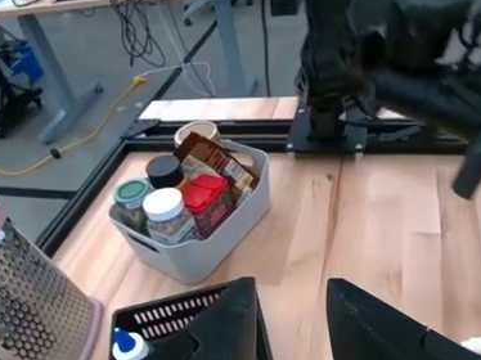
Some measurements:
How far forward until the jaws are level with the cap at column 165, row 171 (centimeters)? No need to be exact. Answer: 41 centimeters
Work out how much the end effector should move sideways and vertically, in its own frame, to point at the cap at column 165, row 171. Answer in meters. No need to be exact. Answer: left by 0.12 meters, then down by 0.05 meters
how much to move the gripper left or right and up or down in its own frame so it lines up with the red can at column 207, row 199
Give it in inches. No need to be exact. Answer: left by 3 inches, then down by 3 inches
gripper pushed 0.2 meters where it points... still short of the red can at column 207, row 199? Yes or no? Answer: yes
